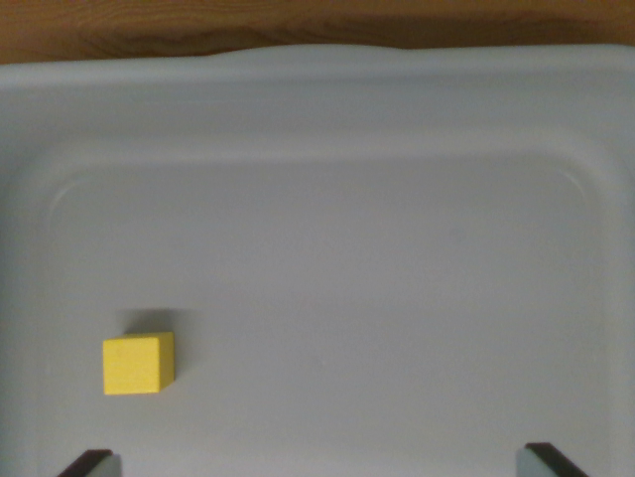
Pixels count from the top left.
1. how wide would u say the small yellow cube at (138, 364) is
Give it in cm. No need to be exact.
6cm
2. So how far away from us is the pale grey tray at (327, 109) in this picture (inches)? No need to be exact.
Maybe 20in.
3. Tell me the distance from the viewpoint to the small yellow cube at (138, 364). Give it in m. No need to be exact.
The camera is 0.48m from the small yellow cube at (138, 364).
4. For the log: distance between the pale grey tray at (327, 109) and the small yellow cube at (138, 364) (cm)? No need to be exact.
About 26cm, straight-line.
